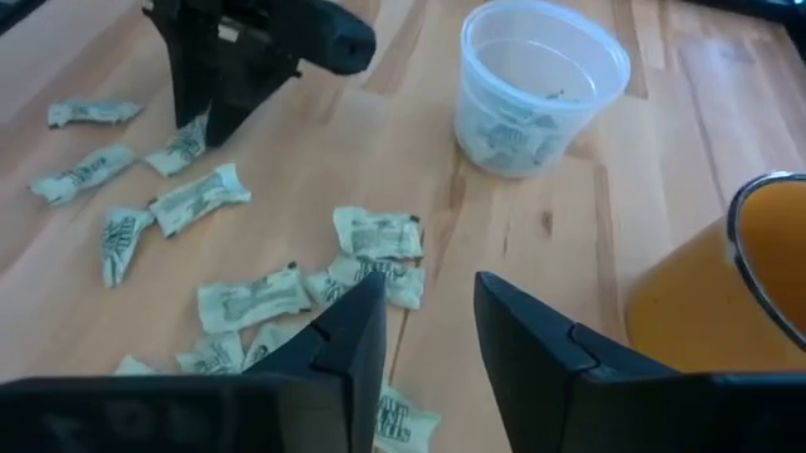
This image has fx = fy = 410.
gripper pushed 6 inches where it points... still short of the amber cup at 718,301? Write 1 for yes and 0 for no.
0

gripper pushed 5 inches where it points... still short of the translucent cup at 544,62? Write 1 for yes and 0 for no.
1

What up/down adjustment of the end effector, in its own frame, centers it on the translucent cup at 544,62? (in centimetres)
Up: 6.2 centimetres.

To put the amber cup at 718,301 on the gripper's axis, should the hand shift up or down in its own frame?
Down.

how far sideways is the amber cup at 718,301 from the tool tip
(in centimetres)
Right: 13.2 centimetres.

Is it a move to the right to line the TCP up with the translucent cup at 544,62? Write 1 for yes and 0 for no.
1

